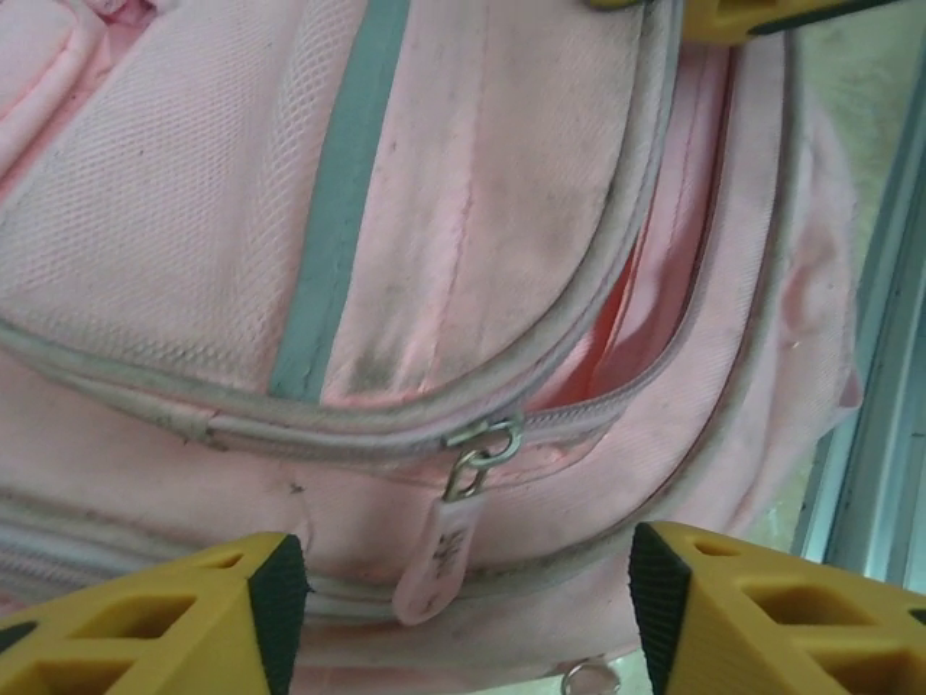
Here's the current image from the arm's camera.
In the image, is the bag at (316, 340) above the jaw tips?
yes
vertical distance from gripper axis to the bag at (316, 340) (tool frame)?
up by 3.0 centimeters
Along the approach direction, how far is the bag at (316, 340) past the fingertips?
about 1.9 centimeters
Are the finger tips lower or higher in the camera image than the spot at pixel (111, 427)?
lower
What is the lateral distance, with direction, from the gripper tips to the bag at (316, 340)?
left by 2.7 centimeters
